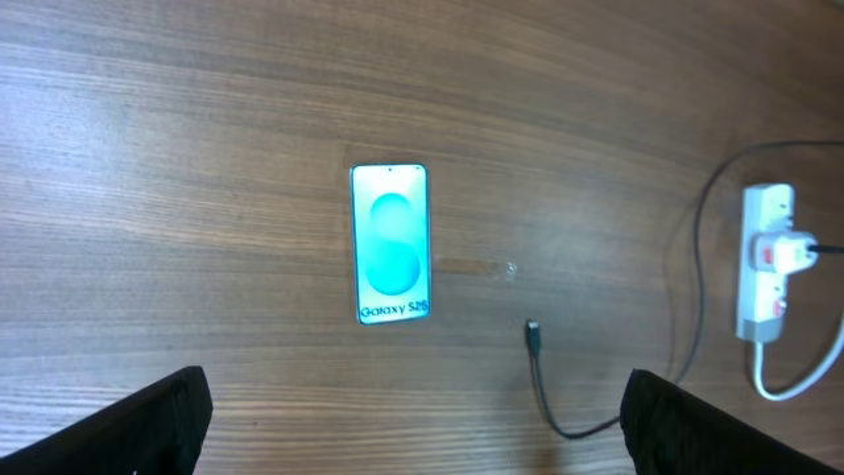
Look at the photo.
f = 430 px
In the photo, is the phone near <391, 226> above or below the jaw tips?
above
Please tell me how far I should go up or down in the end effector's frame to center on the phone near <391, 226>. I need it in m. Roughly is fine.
0.09 meters down
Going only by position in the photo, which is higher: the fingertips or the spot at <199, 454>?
the fingertips
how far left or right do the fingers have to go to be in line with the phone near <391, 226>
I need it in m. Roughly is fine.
0.03 meters left
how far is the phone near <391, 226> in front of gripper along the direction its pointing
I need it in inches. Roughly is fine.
about 11 inches
